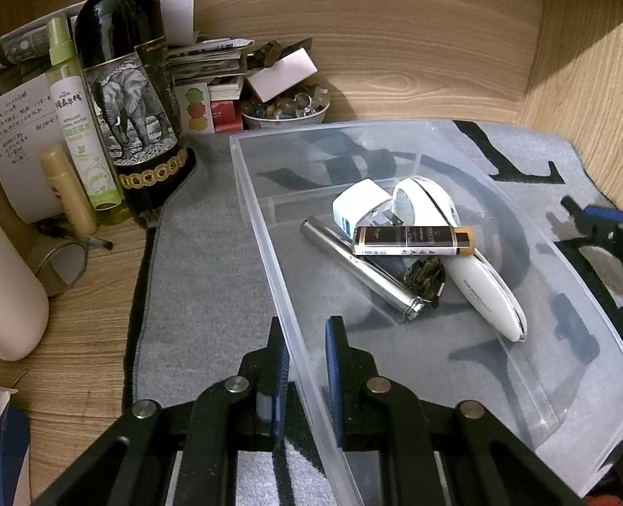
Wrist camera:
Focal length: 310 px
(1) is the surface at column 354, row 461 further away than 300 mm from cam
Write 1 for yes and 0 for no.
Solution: 0
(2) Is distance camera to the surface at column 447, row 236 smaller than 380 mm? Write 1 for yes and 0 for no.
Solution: 1
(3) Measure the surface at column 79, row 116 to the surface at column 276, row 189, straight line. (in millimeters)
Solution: 186
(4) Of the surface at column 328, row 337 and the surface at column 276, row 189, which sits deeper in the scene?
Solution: surface at column 276, row 189
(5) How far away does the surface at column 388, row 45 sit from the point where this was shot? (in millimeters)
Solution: 346
